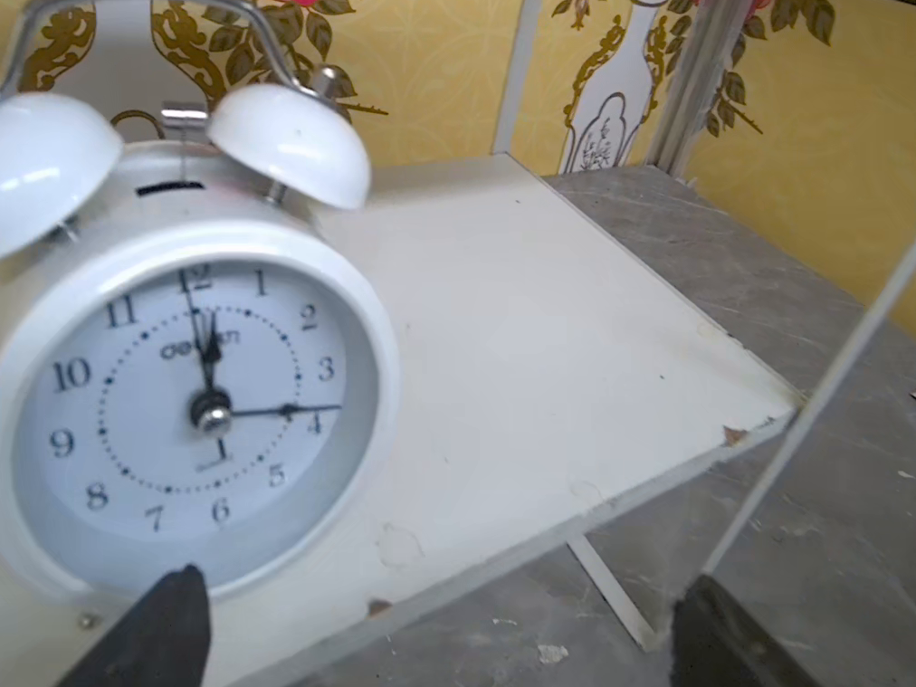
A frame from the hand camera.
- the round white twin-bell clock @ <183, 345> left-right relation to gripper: Left
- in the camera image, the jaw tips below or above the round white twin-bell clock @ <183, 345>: Below
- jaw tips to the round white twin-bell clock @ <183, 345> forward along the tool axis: 3.0 cm
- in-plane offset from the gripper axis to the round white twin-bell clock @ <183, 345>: Left 4.4 cm, then up 2.6 cm
